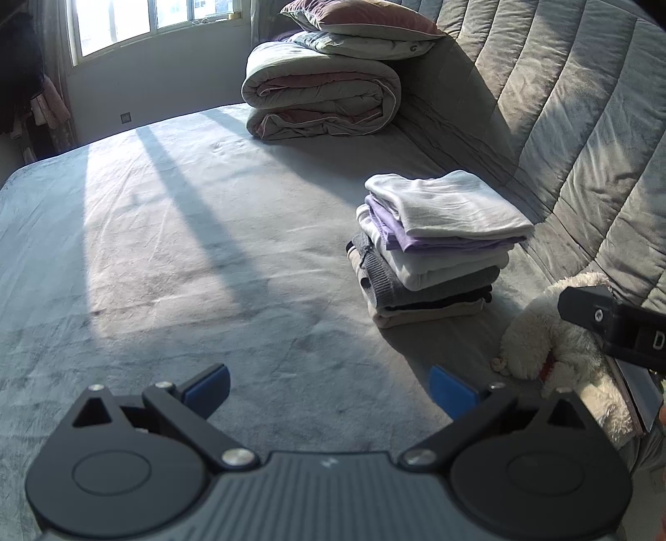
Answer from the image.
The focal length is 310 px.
Query: The rolled duvet or the spot at (497,316): which one is nearer the camera? Write absent for anything that's not in the picture.
Result: The spot at (497,316).
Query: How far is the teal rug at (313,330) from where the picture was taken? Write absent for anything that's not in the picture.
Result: absent
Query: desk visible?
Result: No.
Query: Do you have the bed sheet in sight?
Result: Yes.
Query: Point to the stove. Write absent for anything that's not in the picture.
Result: absent
Query: Find the distance between the white plush toy and the camera. Write absent for anything that's not in the picture.
Result: 37.0 centimetres.
